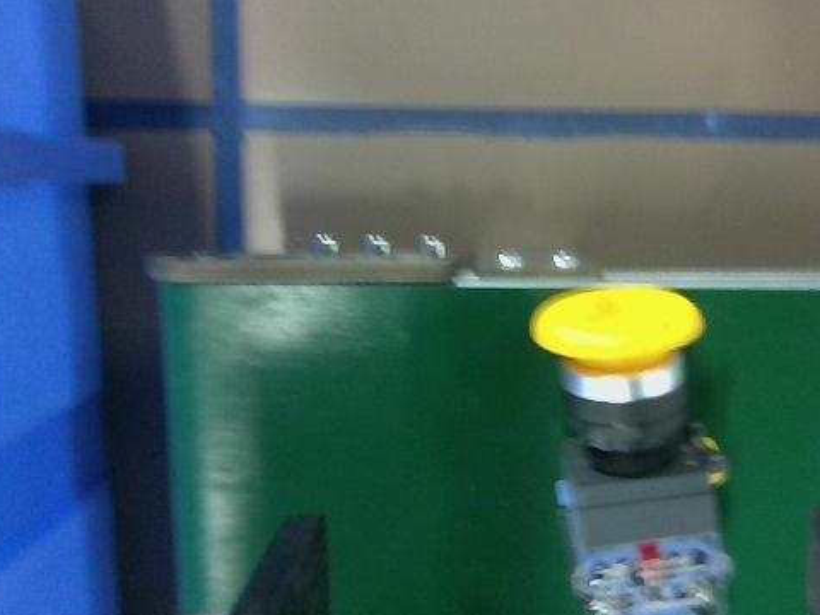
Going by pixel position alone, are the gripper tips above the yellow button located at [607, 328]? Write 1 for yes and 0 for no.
0.
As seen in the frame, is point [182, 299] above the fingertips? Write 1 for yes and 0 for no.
1.
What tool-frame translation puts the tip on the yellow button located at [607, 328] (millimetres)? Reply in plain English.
The TCP reaches the yellow button located at [607, 328] after a tool-frame translation of 14 mm right, 33 mm up and 41 mm forward.
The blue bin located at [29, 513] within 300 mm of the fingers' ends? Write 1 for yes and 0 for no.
1
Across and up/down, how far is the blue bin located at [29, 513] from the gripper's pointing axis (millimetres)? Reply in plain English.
Aligning the claw with the blue bin located at [29, 513] in the end effector's frame takes 148 mm left and 26 mm down.
